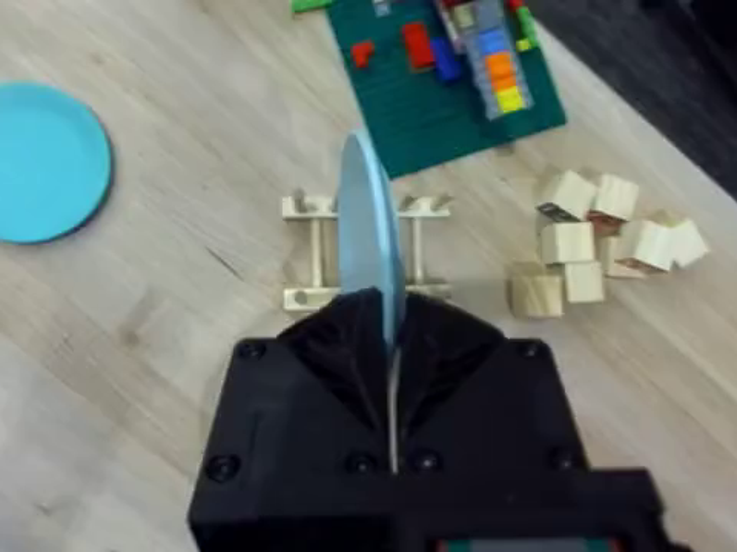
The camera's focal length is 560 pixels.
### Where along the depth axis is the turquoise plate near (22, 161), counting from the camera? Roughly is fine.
The depth is 41 centimetres.

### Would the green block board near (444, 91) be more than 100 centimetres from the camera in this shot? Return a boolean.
false

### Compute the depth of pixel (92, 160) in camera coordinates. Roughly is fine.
Close to 41 centimetres.

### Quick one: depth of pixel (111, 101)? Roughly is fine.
The depth is 42 centimetres.

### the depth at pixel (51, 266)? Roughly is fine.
It's roughly 41 centimetres from the lens.

